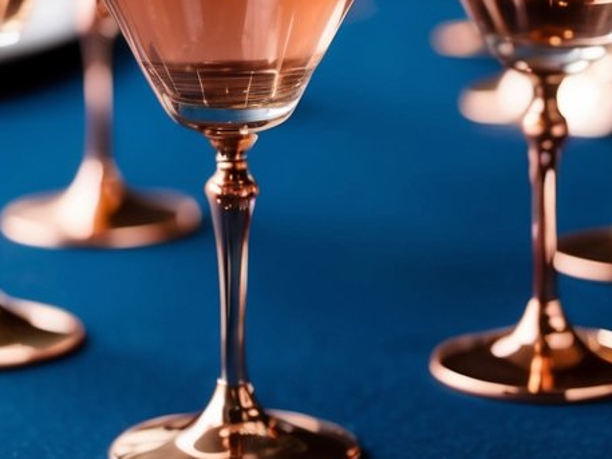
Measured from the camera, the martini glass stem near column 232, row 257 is 88.3cm away.
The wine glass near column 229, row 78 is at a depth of 86.9cm.
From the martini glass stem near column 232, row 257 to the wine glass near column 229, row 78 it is 5.3cm.
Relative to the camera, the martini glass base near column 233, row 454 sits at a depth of 85.5cm.
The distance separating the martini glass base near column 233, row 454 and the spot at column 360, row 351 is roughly 10.2cm.
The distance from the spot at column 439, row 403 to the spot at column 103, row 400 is 9.7cm.
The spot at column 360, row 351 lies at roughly 95.0cm from the camera.
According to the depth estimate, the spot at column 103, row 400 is 90.5cm from the camera.
